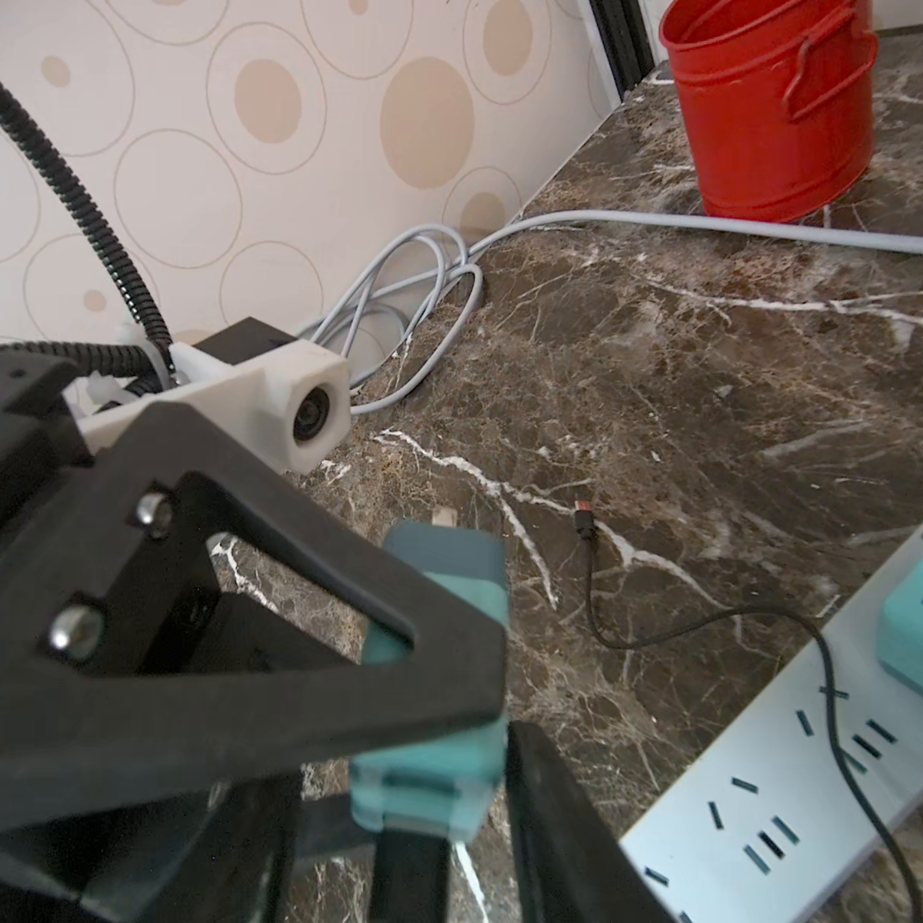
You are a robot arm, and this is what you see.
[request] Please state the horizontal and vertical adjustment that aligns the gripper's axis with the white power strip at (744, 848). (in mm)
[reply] Right by 111 mm / down by 94 mm.
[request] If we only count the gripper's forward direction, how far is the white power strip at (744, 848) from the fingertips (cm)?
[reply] 3.6 cm.
